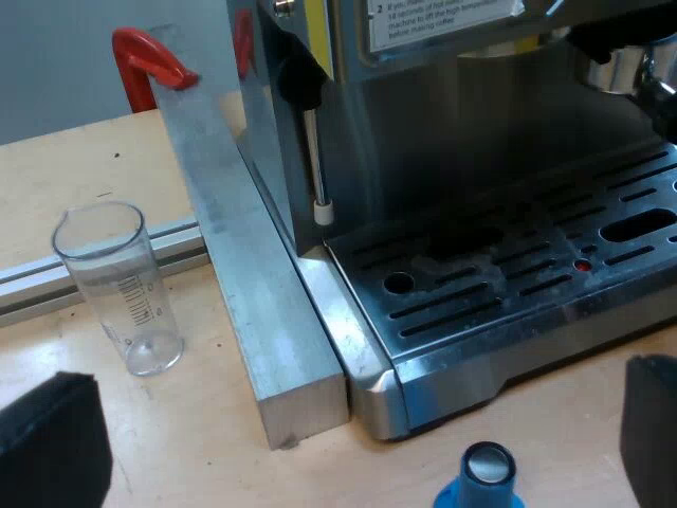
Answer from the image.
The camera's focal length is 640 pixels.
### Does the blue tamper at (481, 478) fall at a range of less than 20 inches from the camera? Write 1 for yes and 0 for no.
1

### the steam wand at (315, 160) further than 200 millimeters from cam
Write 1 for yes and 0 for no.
1

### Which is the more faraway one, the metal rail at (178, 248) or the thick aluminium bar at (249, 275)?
The metal rail

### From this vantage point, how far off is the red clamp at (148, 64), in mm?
650 millimeters

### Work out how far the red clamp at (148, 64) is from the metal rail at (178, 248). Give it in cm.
25.1 centimeters

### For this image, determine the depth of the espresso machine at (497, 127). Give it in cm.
43.4 centimeters

